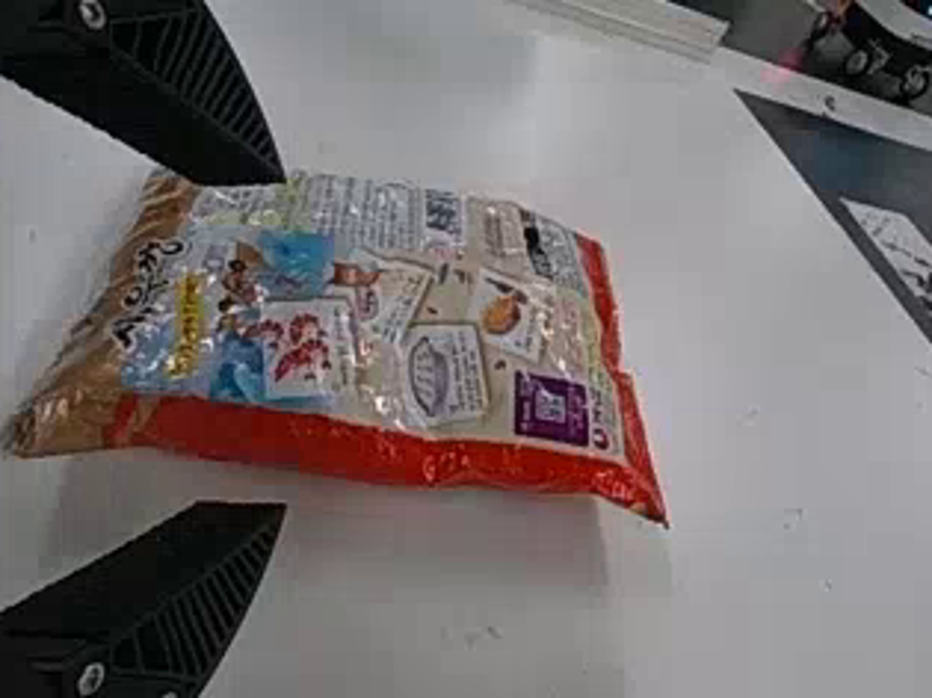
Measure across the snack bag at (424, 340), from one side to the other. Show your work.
Actual size ≈ 19.8 cm
Edge pixels: (94, 306), (618, 361)
Apparent size = √((618 − 94)² + (361 − 306)²) = 527 px
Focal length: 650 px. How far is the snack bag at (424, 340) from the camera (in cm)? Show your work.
Distance from the camera = focal length × actual size / apparent size = 650 × 19.8 / 527 = 24.4 cm
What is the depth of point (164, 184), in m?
0.264
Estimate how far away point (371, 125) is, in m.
0.402
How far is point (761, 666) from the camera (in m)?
0.248
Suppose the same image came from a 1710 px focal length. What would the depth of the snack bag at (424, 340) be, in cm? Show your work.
Distance from the camera = focal length × actual size / apparent size = 1710 × 19.8 / 527 = 64.2 cm
